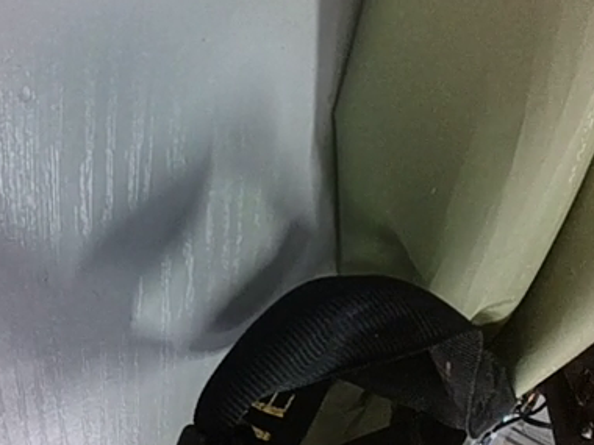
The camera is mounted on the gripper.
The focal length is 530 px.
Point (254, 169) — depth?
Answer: ~11.7 cm
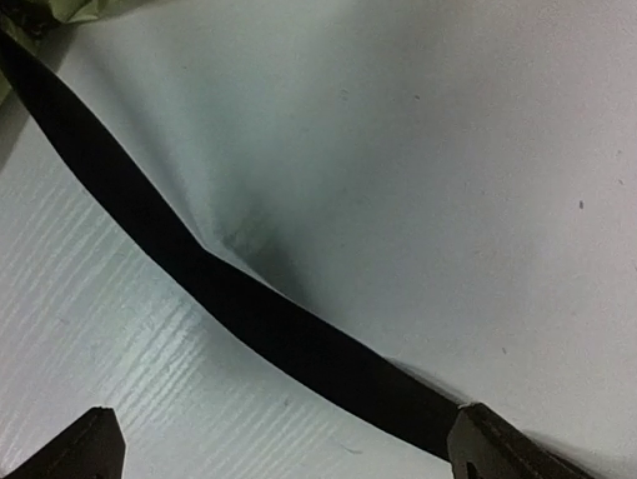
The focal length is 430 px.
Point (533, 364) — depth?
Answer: ~16.4 cm
